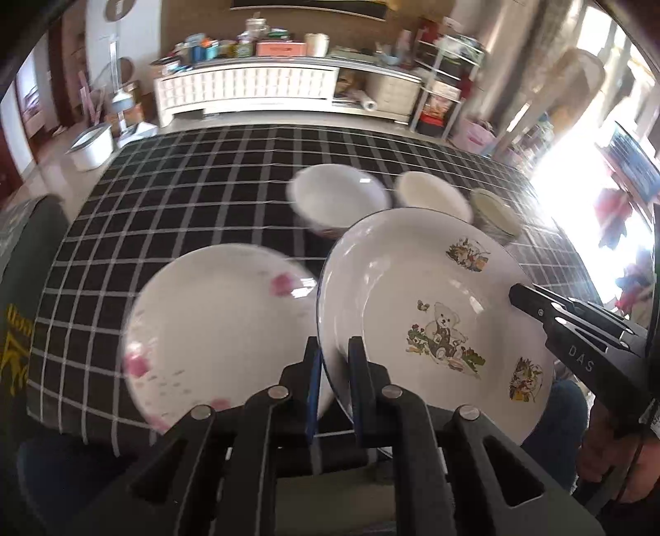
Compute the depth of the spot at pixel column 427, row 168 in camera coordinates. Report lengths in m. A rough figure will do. 0.46
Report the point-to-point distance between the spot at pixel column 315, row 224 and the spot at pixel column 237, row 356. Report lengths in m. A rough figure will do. 0.15
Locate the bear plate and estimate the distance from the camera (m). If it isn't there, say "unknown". column 433, row 313, 0.17m
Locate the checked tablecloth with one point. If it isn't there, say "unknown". column 177, row 215
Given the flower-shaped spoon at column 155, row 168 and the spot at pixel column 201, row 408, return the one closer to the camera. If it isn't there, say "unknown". unknown
